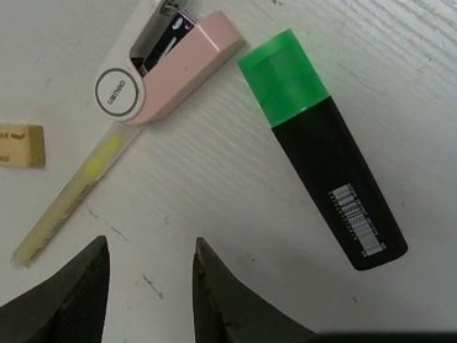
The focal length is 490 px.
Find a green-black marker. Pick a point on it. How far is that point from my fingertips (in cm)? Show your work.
Where the fingertips would meet: at (150, 247), depth ≈ 14.9 cm
Green-black marker: at (309, 127), depth ≈ 19.6 cm
Ahead = object depth − fingertip depth = 19.6 − 14.9 = 4.7 cm
Right of the fingertips ≈ 6.3 cm
Down from the fingertips ≈ -4.3 cm
Total distance = √(ahead² + right² + down²) = √(4.7² + 6.3² + (-4.3)²) = 9.0 cm
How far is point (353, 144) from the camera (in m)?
0.20
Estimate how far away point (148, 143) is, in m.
0.24
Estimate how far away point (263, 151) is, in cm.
22.1
